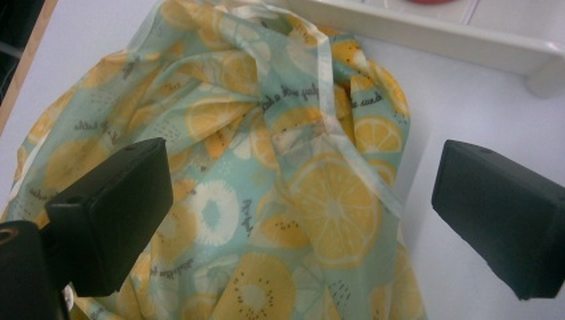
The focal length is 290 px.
Operator: Who is nearer to the camera, point x=368, y=266 or point x=191, y=259?
Robot: point x=368, y=266
Operator: whether point x=276, y=68 is farther from the viewer than point x=200, y=202
True or false?
Robot: False
Operator: I'd like to know the distance between point x=277, y=130 and point x=368, y=266. (in mm) A rough figure will do. Digits only.
Robot: 75
Operator: Which sits closer to the camera, point x=115, y=283 or point x=277, y=130, in this frame?
Robot: point x=115, y=283
Operator: Determine the distance from point x=200, y=202 to point x=276, y=68. (in mm) A rough figure will do. Digits only.
Robot: 119
Operator: Point x=115, y=283 to point x=427, y=12, how far (mm)? A rough figure will do. Digits only.
Robot: 212
Operator: depth of point x=427, y=12
(in mm) A rough figure will do. Digits only.
Robot: 181
